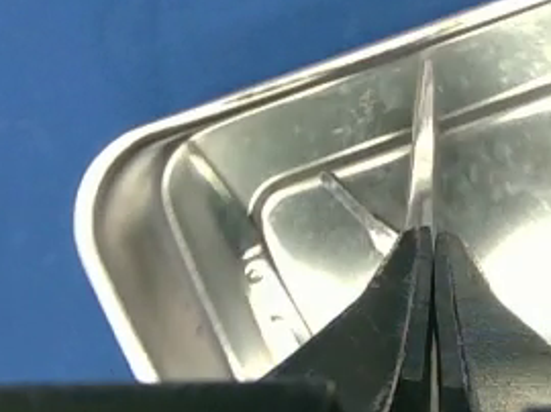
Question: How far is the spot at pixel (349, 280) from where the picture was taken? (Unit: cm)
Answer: 27.0

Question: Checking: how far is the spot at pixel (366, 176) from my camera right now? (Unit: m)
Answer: 0.261

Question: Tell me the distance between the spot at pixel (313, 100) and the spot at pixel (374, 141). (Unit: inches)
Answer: 0.9

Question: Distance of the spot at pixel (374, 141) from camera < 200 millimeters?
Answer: nope

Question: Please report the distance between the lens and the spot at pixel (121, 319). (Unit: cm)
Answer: 23.9

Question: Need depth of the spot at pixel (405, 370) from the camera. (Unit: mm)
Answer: 84

